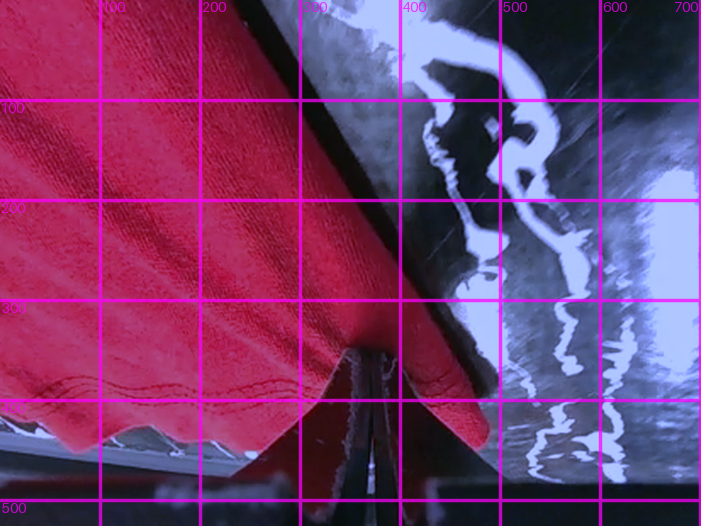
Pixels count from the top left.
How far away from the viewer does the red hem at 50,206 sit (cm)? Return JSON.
{"answer_cm": 13.2}
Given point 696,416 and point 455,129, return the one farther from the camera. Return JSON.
{"answer": "point 696,416"}
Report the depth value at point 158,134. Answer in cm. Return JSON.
{"answer_cm": 11.2}
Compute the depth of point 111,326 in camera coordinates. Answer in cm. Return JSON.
{"answer_cm": 15.8}
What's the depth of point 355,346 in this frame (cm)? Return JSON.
{"answer_cm": 14.2}
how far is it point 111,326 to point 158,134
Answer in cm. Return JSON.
{"answer_cm": 6.3}
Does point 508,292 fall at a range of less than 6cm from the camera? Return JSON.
{"answer": false}
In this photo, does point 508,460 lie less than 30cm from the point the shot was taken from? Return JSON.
{"answer": true}
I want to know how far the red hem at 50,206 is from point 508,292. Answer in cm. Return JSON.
{"answer_cm": 9.0}
